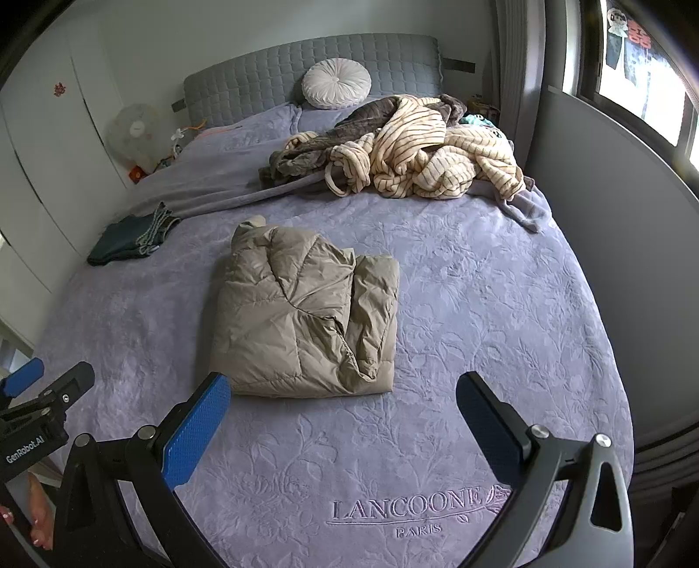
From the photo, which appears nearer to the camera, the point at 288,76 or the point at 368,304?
the point at 368,304

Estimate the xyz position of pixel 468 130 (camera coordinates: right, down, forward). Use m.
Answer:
(0.333, -0.433, 0.546)

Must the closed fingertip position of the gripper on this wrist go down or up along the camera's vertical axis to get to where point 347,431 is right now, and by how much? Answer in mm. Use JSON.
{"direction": "down", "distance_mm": 148}

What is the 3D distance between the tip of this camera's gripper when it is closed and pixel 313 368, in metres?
0.201

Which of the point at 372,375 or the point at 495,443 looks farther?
the point at 372,375

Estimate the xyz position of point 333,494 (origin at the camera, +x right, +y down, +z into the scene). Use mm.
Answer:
(-11, 256, 277)

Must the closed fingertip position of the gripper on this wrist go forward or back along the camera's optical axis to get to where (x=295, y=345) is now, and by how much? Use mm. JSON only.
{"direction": "forward", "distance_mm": 207}

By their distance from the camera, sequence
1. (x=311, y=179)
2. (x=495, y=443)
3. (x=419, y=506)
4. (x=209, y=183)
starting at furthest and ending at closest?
(x=209, y=183) → (x=311, y=179) → (x=419, y=506) → (x=495, y=443)

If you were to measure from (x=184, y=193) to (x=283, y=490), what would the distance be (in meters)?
0.945

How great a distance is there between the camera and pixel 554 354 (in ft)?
1.118

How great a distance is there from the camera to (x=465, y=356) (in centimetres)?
38.0

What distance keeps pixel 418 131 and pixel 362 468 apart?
0.700 metres

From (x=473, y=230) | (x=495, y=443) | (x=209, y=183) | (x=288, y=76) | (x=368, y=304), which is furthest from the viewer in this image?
(x=288, y=76)

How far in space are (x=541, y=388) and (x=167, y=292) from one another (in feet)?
2.552

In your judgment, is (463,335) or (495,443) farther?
(463,335)

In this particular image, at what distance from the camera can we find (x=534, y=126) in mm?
904

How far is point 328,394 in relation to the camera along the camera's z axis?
1.055 ft

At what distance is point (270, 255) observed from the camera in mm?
431

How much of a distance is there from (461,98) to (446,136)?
96.2cm

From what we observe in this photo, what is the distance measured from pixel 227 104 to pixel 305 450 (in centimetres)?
175.3

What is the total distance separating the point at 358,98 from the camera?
104.4cm

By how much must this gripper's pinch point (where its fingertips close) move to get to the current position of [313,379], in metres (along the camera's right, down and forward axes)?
(-0.034, 0.064, 0.184)

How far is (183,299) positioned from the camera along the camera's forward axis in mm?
530

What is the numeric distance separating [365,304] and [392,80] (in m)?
1.319

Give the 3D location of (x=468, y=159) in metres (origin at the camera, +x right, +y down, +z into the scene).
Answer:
(0.320, -0.345, 0.560)

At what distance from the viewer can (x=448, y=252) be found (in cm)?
50.7

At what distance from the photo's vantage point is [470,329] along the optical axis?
0.406 metres
